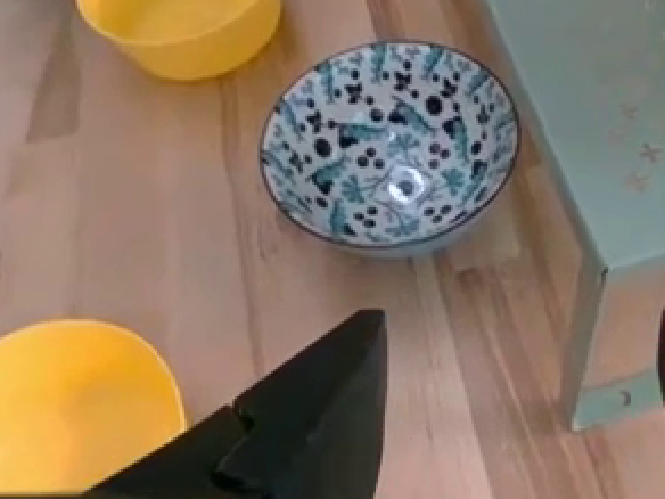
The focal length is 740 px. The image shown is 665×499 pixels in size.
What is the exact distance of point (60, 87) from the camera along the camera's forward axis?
0.481 meters

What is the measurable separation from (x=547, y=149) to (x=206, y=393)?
215 millimetres

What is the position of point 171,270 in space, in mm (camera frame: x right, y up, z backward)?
(-80, -10, -398)

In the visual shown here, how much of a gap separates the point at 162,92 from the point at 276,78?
69mm

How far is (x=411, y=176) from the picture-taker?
1.251 feet

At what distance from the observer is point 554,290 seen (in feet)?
1.138

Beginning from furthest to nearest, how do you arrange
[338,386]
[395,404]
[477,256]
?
[477,256]
[395,404]
[338,386]

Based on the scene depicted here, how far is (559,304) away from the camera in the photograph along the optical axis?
1.123 feet

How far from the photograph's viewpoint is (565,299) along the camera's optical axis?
1.125 ft

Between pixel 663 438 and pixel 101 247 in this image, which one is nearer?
pixel 663 438

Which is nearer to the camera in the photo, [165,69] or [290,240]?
[290,240]

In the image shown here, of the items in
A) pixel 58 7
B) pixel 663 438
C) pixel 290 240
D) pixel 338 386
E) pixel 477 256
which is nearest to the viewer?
pixel 338 386

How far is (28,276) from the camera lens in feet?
1.363

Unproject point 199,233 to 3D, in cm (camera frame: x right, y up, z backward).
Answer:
(-6.8, 0.9, -40.6)

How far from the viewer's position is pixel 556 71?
0.221m

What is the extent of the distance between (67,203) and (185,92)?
9.3 centimetres

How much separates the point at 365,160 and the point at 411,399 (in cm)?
12.7

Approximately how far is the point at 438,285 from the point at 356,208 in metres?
0.058

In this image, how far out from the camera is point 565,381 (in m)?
0.296

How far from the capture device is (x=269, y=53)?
0.462m

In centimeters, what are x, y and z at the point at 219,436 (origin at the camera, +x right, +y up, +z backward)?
(-1.0, -1.7, -7.2)

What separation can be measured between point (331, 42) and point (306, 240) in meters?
0.140

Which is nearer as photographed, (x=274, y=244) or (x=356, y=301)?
(x=356, y=301)
